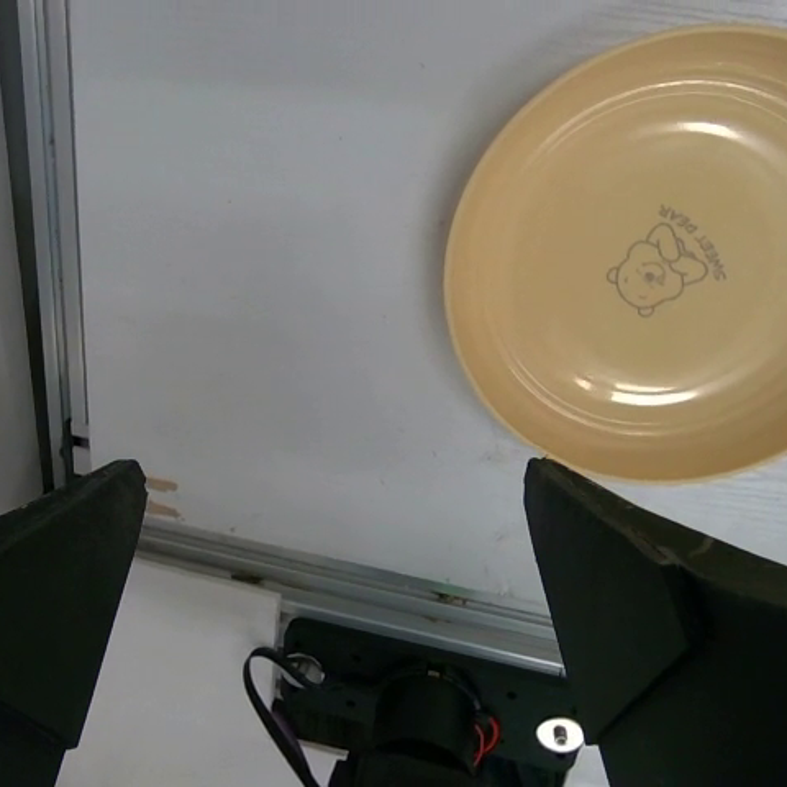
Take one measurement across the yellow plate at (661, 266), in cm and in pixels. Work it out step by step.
Real size ≈ 19.9 cm
Edge pixels: (659, 35), (659, 479)
Size in pixels = 479 - 35 = 444 px
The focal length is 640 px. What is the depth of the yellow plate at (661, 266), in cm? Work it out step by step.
Distance from the camera = focal length * real size / size in pixels = 640 * 19.9 / 444 = 28.7 cm
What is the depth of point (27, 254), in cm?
40.0
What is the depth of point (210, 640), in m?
0.439
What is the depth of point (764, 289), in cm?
28.9
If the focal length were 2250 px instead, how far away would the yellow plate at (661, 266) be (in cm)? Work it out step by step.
Distance from the camera = focal length * real size / size in pixels = 2250 * 19.9 / 444 = 100.8 cm
